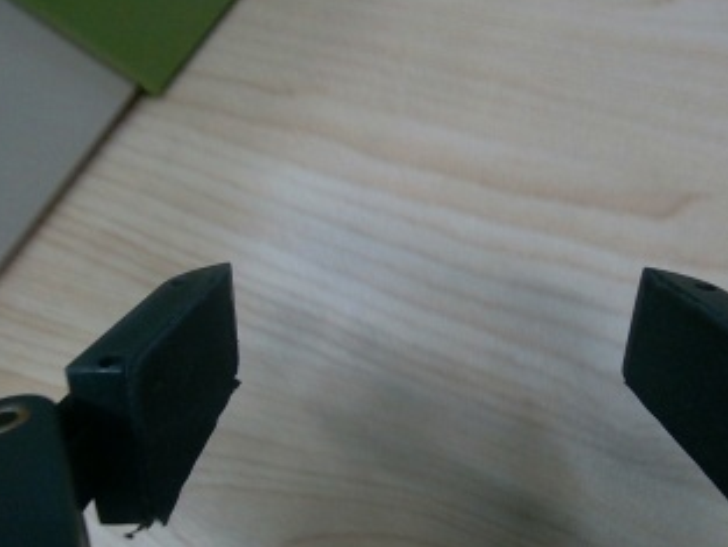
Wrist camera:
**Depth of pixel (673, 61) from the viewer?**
17.5 cm.

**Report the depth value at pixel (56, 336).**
13.9 cm.

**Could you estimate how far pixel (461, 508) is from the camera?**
11.3 cm.

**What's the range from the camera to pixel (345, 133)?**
16.7 cm.

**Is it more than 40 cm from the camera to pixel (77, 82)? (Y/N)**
N.

